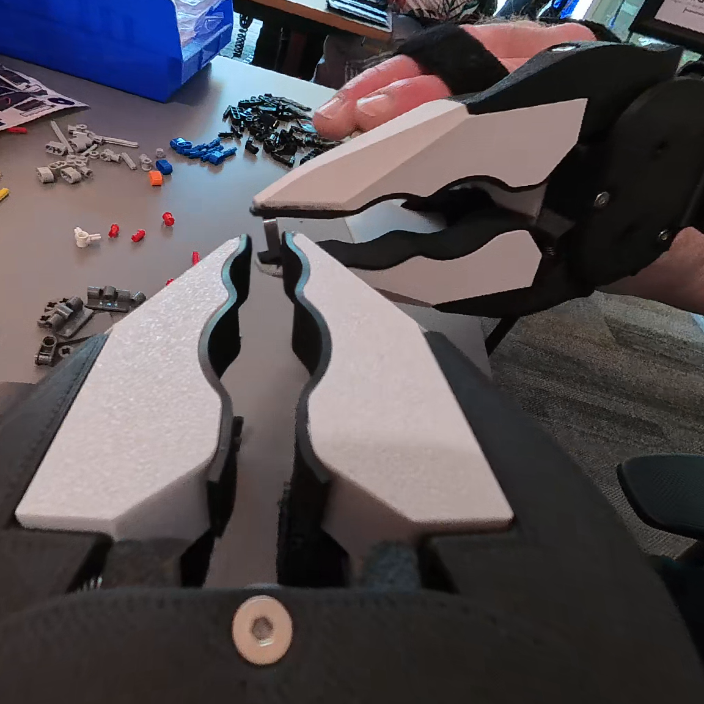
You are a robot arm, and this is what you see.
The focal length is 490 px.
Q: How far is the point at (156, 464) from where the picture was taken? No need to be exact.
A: Maybe 0.07 metres.
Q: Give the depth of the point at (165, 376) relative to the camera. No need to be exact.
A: Approximately 0.08 metres.
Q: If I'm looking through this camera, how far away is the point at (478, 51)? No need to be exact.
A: The depth is 0.16 metres.
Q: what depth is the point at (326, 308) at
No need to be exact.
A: Depth: 0.10 metres.
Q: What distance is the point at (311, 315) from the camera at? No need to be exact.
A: Close to 0.10 metres.
